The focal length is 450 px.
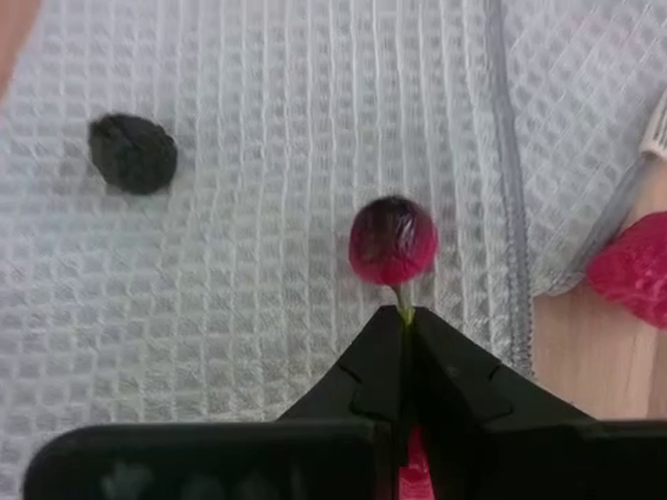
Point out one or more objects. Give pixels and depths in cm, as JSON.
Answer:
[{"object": "blackberry", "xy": [132, 154], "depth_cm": 13.0}, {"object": "dark red berry", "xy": [392, 238], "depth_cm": 10.9}]

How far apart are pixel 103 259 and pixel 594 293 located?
143 mm

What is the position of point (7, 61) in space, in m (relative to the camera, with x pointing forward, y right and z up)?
(0.165, -0.112, 0.065)

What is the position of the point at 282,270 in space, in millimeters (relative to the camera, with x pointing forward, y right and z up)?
(129, -14, -6)

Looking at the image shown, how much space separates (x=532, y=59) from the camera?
0.14 meters

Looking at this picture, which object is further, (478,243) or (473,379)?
(478,243)

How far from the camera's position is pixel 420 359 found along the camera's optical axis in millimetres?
90

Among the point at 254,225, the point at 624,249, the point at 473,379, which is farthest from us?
the point at 254,225

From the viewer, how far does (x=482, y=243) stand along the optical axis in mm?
125

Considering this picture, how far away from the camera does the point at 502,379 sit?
0.07 metres

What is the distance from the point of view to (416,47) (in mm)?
142

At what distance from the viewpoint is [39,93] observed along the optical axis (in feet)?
0.49

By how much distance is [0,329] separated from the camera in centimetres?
12.9

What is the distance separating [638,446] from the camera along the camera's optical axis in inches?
1.29

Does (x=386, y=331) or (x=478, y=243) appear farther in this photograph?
(x=478, y=243)

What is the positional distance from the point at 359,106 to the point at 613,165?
0.08 m

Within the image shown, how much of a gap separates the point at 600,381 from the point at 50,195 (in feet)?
0.56

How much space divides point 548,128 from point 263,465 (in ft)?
0.44
